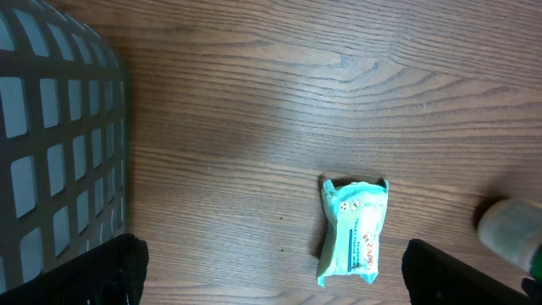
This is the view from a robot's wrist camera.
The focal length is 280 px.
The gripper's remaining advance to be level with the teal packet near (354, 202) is 16.4 cm.
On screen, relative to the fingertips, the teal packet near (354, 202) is higher.
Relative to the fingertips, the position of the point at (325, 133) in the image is higher.
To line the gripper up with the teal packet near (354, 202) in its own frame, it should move 8.6 cm right and 9.9 cm down.
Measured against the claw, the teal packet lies right.
